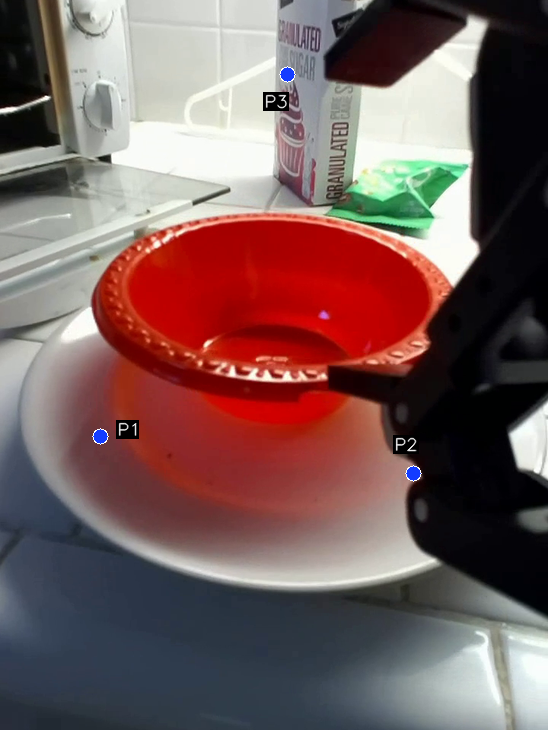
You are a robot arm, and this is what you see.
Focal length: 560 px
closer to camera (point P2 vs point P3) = point P2
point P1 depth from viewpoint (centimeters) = 21
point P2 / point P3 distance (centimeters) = 38
